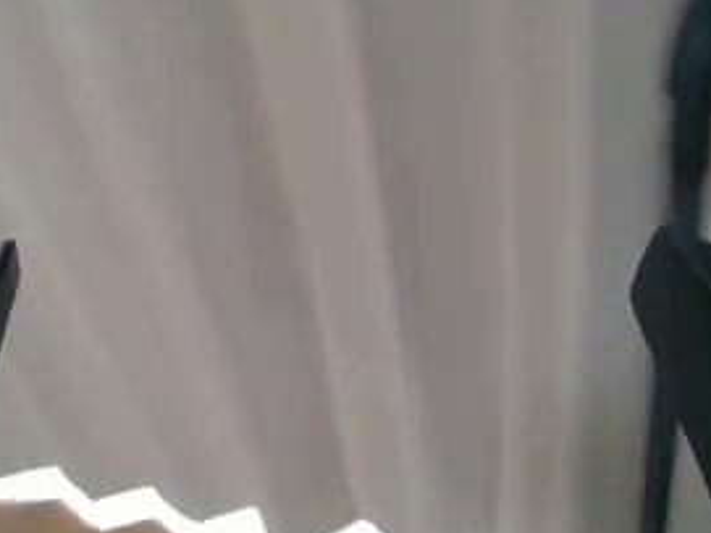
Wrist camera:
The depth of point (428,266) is 0.863 m.
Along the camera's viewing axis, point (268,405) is 1.078 m out.
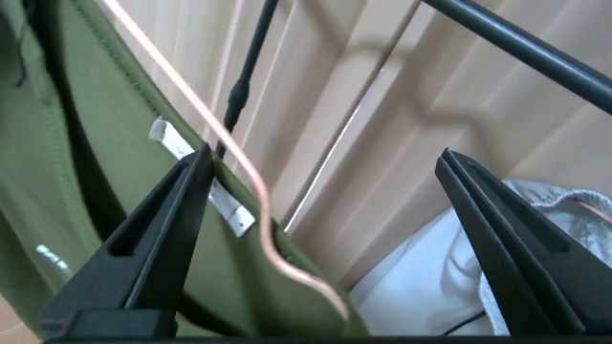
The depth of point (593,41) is 0.363 m.
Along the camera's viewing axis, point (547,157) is 0.437 m out.
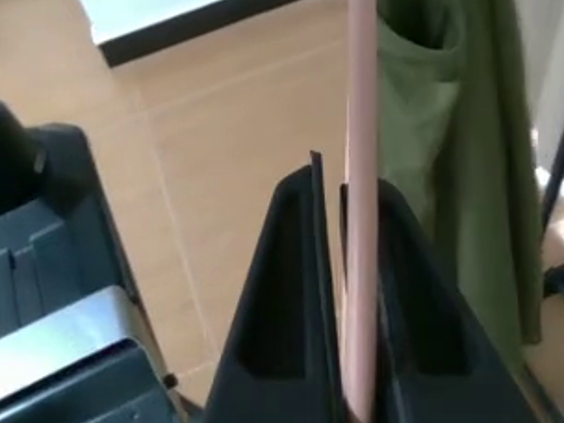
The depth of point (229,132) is 1.637 m.
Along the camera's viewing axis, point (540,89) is 1.170 m out.
